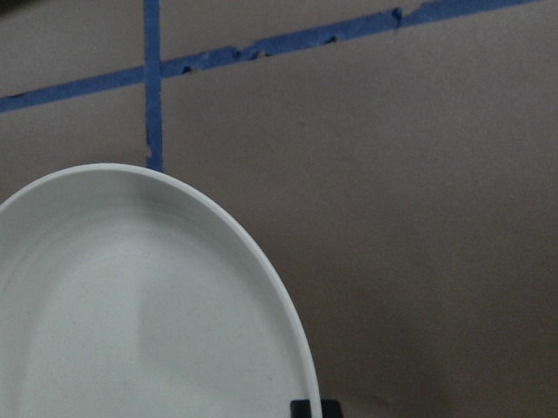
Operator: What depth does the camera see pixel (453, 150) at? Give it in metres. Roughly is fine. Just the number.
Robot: 0.17
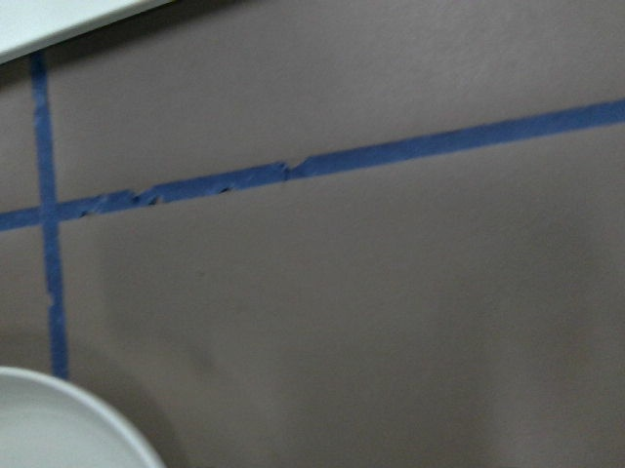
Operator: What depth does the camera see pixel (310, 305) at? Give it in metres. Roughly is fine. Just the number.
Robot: 0.22
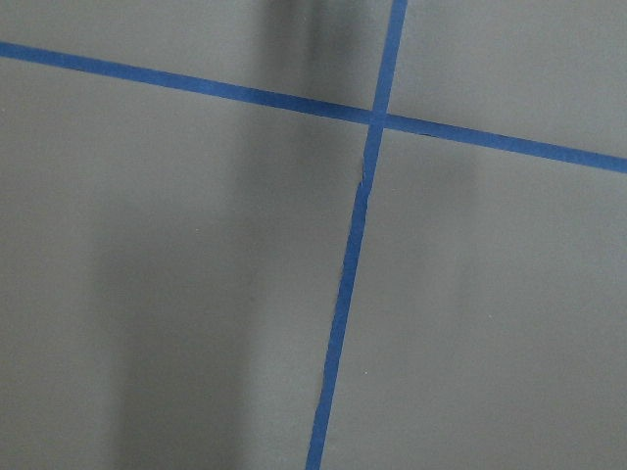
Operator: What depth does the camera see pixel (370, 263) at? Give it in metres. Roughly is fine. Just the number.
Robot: 0.32
